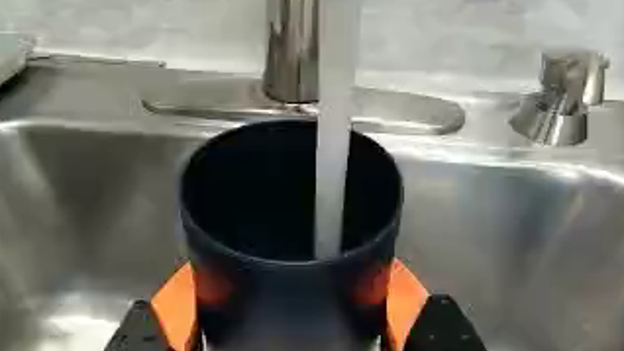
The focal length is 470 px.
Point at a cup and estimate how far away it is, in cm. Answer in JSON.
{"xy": [293, 320], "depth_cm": 12.9}
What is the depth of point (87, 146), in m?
0.38
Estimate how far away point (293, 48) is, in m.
0.33
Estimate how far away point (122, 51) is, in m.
0.46
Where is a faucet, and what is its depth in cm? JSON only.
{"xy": [550, 118], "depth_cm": 34.4}
